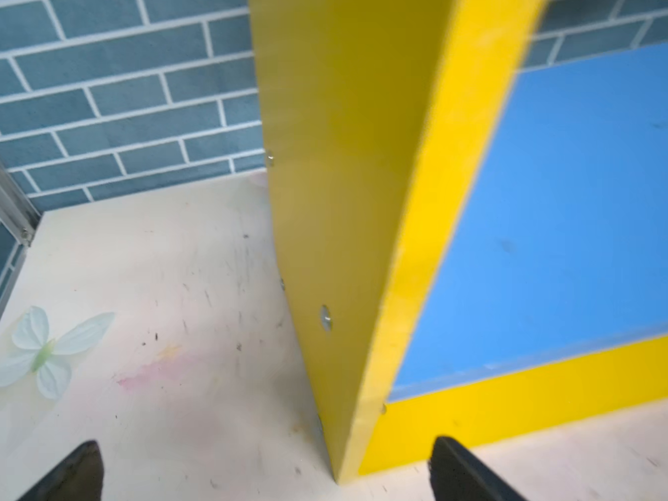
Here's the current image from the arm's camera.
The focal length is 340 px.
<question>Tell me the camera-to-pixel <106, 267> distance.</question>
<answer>Depth: 34.1 cm.</answer>
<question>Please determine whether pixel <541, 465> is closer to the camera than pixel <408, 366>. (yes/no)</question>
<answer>No</answer>
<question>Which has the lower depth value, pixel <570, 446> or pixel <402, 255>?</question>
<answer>Pixel <402, 255> is in front.</answer>
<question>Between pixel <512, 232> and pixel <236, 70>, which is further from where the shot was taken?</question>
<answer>Pixel <236, 70> sits farther back.</answer>
